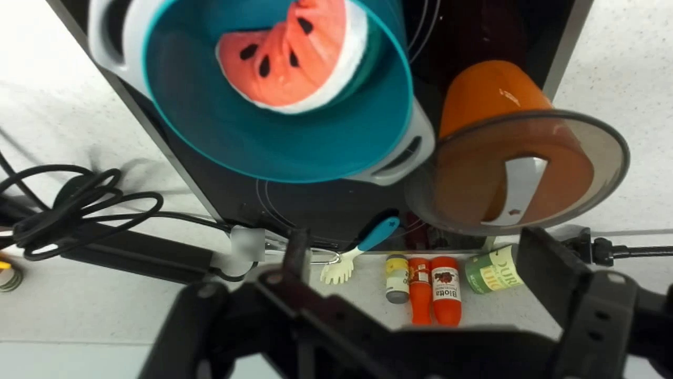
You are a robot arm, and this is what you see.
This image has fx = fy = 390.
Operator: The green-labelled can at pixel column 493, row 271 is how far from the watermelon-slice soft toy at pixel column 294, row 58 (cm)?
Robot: ~33.5 cm
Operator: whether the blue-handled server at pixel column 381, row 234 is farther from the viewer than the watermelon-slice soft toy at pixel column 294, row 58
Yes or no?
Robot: Yes
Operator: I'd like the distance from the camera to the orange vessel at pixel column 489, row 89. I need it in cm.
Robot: It's roughly 21.2 cm from the lens.
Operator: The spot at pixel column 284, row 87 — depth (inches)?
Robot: Close to 7.7 in.
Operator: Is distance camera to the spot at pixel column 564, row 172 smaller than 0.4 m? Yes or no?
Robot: Yes
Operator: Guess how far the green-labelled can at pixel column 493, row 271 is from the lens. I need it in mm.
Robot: Approximately 418 mm.
